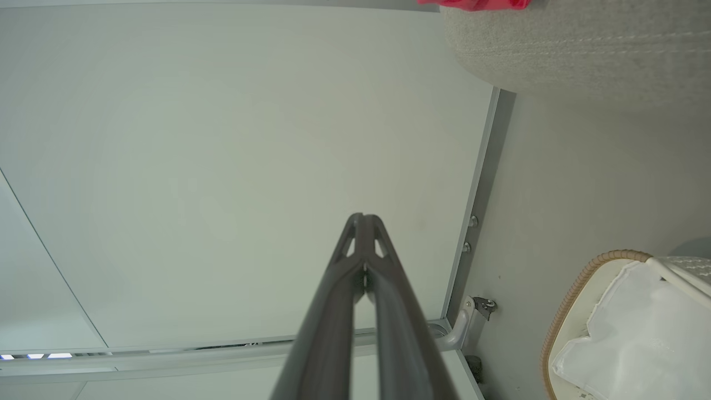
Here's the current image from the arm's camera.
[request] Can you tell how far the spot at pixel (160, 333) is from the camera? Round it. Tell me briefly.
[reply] About 89 centimeters.
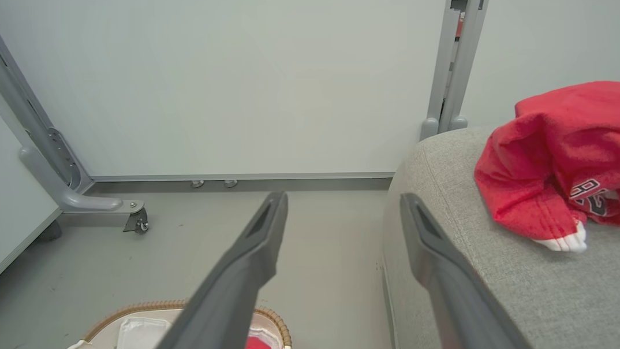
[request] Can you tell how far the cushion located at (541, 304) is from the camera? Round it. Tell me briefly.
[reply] About 19 centimeters.
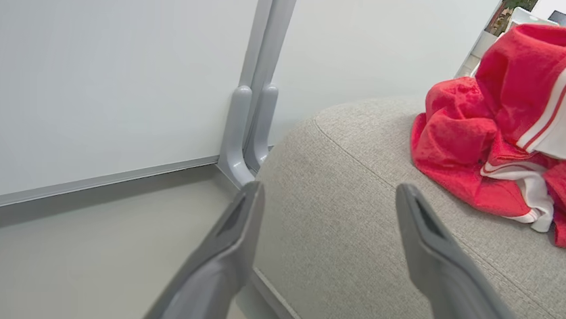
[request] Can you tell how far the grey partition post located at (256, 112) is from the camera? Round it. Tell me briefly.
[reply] About 69 centimeters.
